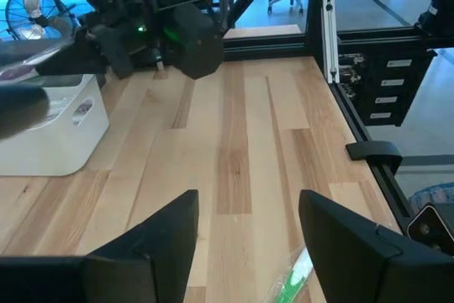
Report the horizontal and vertical correction that brings the gripper in line with the green toothbrush at (294, 278).
Right 4.6 cm / down 12.5 cm
The green toothbrush at (294, 278): still ahead of the fingertips after they advance 20 cm in the direction they face? Return a boolean.
False
